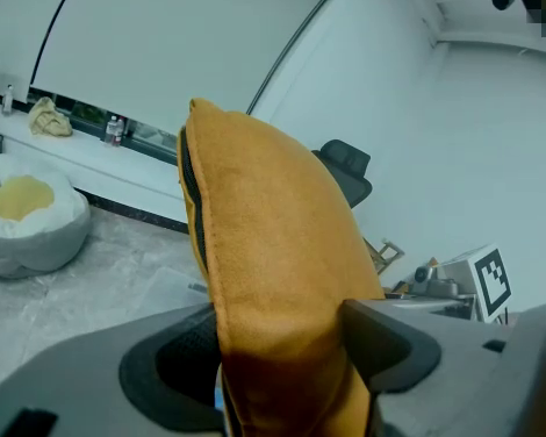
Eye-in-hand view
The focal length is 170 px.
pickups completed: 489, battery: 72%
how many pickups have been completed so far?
489 pickups have been completed so far.
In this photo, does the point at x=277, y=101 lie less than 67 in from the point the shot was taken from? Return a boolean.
true
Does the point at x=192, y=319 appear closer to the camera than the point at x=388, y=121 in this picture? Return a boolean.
true
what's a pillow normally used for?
resting your head on
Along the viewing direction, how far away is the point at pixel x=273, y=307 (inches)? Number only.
3.3
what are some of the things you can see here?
orange pillow, gripper, bottles, beanbag, cloth, chair, marker box
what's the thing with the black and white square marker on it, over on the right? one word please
box
